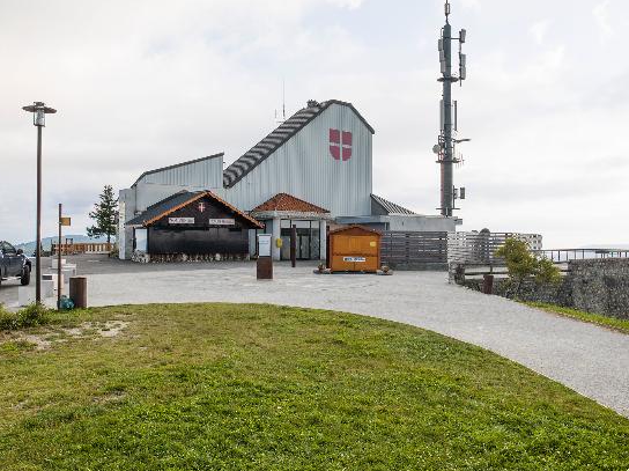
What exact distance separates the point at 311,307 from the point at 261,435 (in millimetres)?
9604

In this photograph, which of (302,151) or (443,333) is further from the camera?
(302,151)

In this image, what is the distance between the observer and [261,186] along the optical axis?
42880 mm

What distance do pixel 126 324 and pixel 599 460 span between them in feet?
34.5

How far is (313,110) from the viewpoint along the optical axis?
45.8 meters

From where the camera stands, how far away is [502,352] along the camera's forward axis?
36.5 ft

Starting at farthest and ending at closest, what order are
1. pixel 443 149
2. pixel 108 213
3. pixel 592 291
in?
1. pixel 108 213
2. pixel 443 149
3. pixel 592 291

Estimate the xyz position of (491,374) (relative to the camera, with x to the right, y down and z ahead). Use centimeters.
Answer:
(317, 247, 936)

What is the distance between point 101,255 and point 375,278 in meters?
32.5

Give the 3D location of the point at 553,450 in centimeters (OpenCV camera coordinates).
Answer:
(287, 259, 629)

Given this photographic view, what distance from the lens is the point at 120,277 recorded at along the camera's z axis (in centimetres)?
2648

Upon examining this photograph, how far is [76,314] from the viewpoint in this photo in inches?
557

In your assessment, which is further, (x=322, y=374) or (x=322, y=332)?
(x=322, y=332)

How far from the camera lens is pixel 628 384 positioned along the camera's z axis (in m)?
9.13

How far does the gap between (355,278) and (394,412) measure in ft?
64.3

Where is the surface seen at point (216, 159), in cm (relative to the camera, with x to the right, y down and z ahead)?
(-780, -612, 4302)

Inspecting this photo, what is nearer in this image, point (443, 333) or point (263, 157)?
point (443, 333)

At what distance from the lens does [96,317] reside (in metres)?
13.7

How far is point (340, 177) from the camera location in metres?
45.9

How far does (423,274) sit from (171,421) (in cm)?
2392

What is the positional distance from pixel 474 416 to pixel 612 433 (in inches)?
68.7

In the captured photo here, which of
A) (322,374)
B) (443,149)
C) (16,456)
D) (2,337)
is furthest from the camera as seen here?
(443,149)

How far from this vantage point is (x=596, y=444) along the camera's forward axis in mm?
6455
